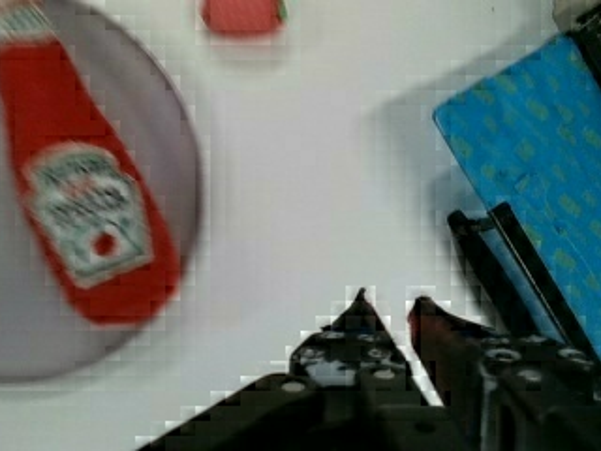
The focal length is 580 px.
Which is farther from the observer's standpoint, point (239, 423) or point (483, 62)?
point (483, 62)

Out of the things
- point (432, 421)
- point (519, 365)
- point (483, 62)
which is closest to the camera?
point (432, 421)

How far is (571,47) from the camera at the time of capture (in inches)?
14.92

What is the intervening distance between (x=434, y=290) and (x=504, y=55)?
163mm

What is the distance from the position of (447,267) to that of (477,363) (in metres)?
0.29

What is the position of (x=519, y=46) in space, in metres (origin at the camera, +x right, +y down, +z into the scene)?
(0.143, -0.118, 0.389)

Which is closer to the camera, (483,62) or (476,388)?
(476,388)

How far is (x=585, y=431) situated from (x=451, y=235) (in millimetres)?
326

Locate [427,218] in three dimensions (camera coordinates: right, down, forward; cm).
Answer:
(8.8, -0.5, 40.7)

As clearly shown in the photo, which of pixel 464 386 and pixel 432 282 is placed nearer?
pixel 464 386

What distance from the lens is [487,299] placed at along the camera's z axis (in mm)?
405

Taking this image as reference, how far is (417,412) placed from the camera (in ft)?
0.30

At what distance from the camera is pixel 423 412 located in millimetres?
92

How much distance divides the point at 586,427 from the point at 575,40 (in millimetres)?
354

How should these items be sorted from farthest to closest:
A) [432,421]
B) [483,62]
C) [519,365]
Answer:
[483,62], [519,365], [432,421]

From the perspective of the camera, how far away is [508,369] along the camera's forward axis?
11.8 centimetres

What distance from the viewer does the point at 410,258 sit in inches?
16.17

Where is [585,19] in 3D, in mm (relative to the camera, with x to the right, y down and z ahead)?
(180, -130, 376)

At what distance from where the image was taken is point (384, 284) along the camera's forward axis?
16.29 inches

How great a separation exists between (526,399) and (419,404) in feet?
0.07

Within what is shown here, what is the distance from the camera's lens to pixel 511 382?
112 mm

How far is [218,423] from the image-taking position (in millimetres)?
96

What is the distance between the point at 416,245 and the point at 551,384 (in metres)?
0.30
